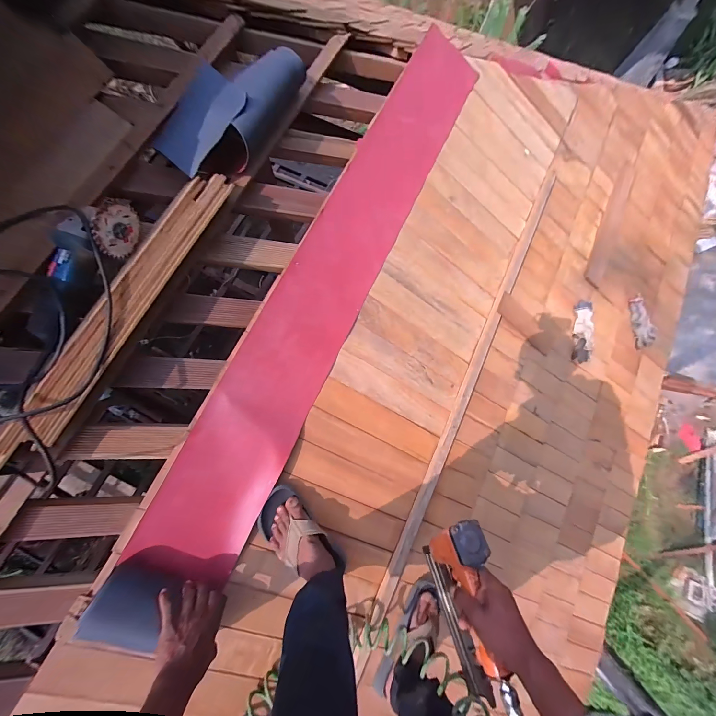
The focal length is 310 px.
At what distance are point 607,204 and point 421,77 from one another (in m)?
0.89

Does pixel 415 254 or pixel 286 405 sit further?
pixel 415 254

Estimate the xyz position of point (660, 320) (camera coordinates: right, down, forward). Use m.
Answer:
(1.336, -0.166, 1.356)

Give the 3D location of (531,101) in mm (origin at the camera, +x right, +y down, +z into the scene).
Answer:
(580, -859, 1028)

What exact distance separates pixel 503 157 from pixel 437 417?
86.4cm

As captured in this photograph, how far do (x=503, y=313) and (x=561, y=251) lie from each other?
15.14 inches

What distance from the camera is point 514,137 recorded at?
1017mm

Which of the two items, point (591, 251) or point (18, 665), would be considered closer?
point (18, 665)

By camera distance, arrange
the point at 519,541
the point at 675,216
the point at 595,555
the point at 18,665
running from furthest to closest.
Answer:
1. the point at 675,216
2. the point at 595,555
3. the point at 519,541
4. the point at 18,665

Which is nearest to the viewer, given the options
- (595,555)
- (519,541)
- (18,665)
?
(18,665)

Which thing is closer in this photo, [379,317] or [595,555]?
[379,317]

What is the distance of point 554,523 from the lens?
104.5cm

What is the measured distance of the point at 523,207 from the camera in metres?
1.02

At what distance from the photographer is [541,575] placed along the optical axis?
3.293ft

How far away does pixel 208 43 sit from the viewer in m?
0.68

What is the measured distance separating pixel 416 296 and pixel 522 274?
433 mm

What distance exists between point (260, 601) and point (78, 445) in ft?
1.59

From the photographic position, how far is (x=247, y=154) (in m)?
0.65

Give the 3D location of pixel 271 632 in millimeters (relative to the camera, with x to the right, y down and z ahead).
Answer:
(-188, 596, 666)

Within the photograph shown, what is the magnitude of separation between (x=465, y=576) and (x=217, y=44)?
3.775 feet

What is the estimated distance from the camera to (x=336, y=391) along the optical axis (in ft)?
2.49

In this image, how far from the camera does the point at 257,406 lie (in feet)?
2.18

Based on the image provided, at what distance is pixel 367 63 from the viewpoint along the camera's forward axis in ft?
2.85
